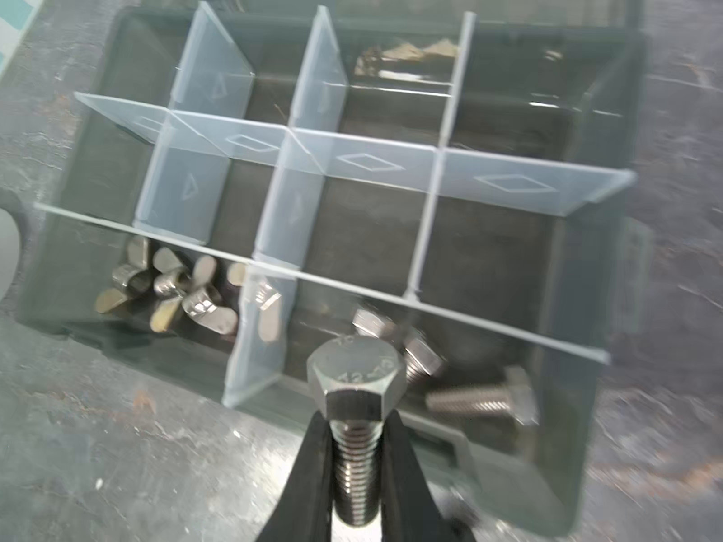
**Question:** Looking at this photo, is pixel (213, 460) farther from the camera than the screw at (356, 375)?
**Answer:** yes

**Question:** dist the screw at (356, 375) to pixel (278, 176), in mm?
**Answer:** ~100 millimetres

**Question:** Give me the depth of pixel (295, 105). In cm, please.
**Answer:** I'd estimate 14.5 centimetres.

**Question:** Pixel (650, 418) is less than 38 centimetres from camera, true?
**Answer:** yes

